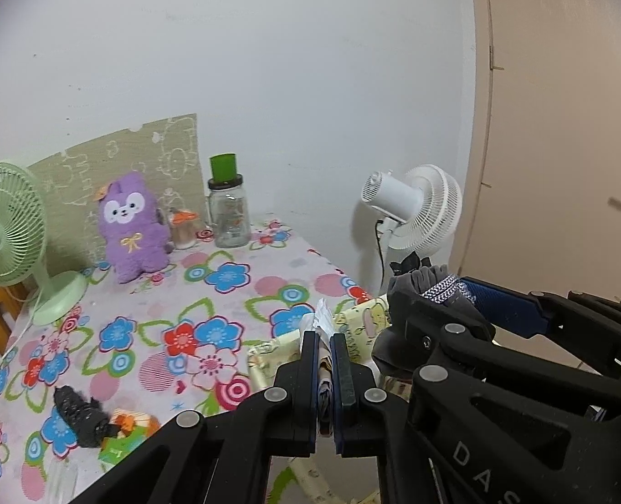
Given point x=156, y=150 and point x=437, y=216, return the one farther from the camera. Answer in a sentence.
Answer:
Depth comparison of point x=156, y=150 and point x=437, y=216: the farther is point x=437, y=216.
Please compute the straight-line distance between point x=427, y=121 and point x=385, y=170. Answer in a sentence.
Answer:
In the real scene, point x=427, y=121 and point x=385, y=170 are separated by 0.261 m, point to point.
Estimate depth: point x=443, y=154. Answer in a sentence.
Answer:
The camera is separated from point x=443, y=154 by 0.967 m.
